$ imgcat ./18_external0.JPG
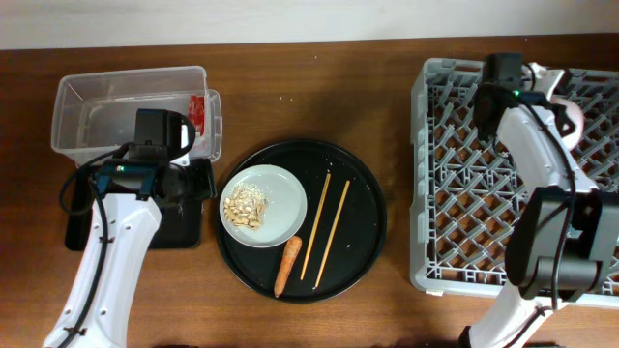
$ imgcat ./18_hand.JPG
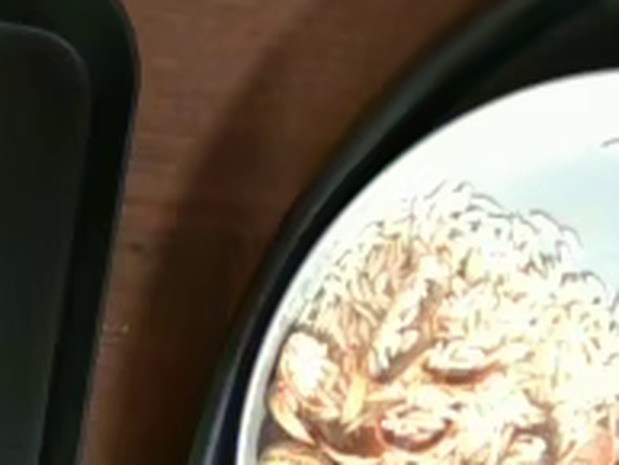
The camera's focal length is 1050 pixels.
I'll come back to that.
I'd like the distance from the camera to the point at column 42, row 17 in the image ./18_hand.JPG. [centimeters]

24

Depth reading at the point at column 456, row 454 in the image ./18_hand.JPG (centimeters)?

24

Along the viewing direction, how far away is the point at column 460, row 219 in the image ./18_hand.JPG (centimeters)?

25

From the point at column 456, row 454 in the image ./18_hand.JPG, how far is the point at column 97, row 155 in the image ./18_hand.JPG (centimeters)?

11

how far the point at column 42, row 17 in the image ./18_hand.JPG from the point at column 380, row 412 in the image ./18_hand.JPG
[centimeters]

12

